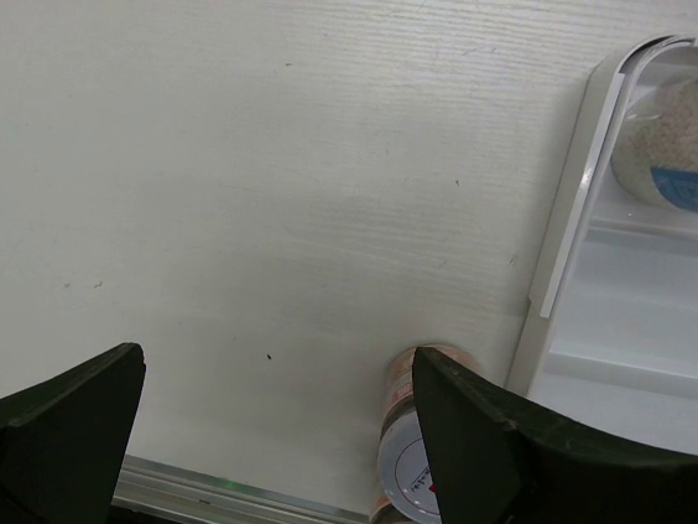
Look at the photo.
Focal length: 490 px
Q1. Should the end effector go left or right so it's aligned with the lid at (405, 473)?
A1. Right.

